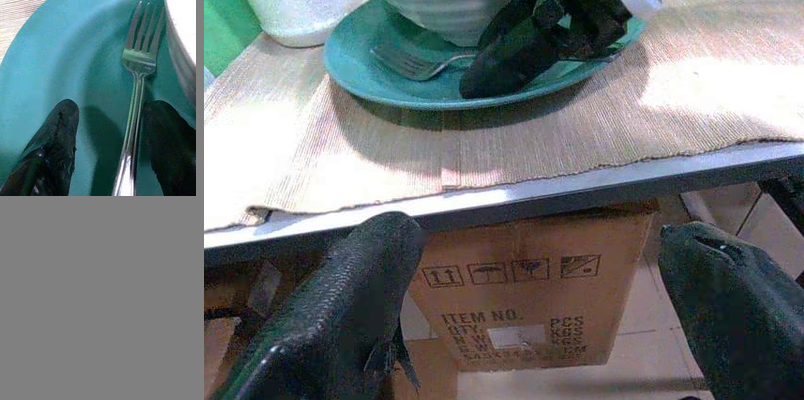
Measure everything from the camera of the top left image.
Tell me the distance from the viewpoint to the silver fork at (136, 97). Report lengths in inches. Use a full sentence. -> The silver fork at (136, 97) has a depth from the camera of 4.3 in.
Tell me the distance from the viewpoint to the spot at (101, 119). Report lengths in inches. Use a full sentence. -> The spot at (101, 119) has a depth from the camera of 4.2 in.
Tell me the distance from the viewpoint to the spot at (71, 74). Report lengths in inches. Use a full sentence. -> The spot at (71, 74) has a depth from the camera of 4.6 in.
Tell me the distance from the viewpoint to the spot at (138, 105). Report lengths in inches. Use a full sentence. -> The spot at (138, 105) has a depth from the camera of 4.2 in.
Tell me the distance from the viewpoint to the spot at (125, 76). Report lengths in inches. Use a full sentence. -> The spot at (125, 76) has a depth from the camera of 4.7 in.
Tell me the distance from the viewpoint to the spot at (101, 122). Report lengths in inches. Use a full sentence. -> The spot at (101, 122) has a depth from the camera of 4.2 in.
